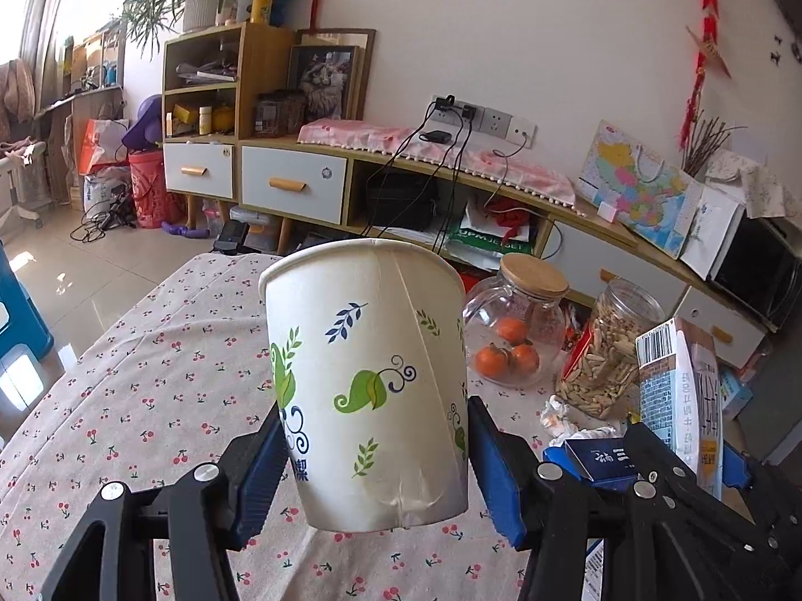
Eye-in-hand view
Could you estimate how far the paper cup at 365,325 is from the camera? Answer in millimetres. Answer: I'd estimate 91 mm.
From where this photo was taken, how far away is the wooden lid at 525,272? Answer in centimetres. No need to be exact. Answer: Looks like 35 cm.
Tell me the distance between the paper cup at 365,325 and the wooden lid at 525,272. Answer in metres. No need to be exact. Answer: The distance is about 0.32 m.
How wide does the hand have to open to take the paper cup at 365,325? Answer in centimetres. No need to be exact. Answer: The paper cup at 365,325: about 6 cm.
